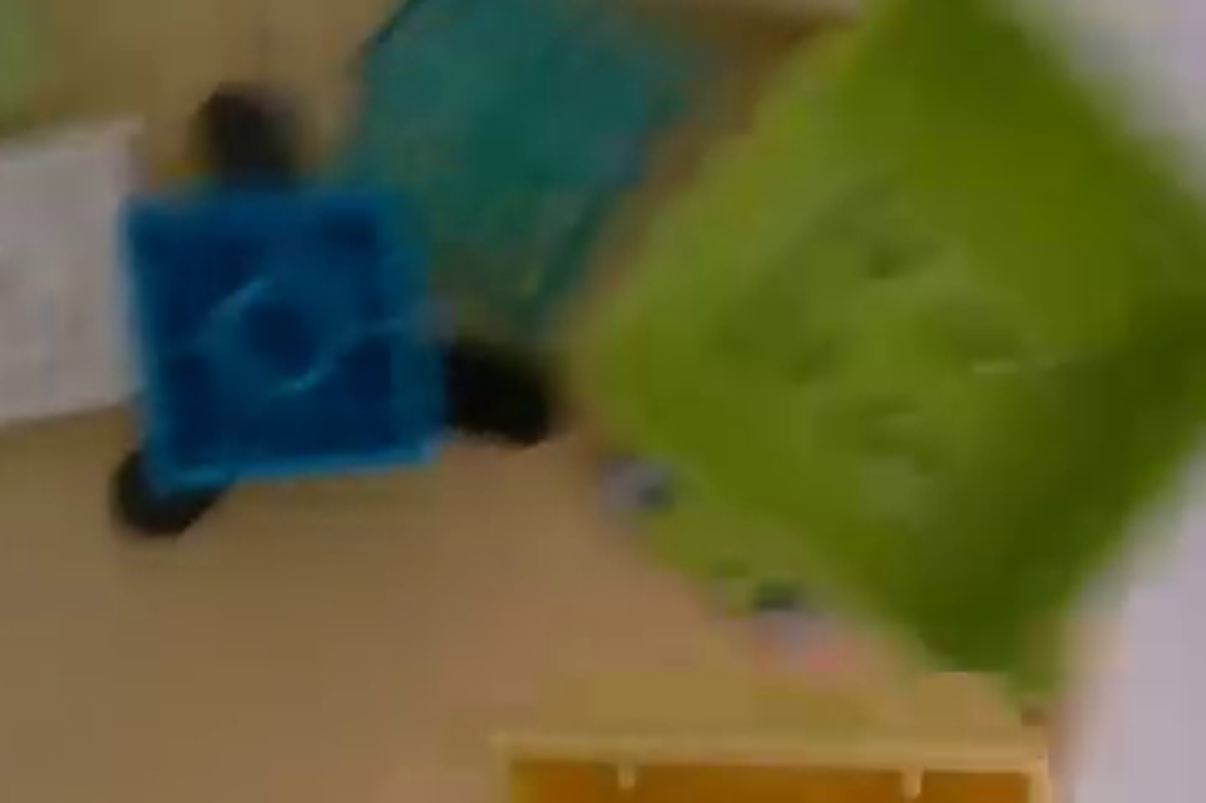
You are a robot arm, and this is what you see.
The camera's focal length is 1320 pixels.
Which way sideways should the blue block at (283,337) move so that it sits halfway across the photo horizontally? right
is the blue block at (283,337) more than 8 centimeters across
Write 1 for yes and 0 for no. 0
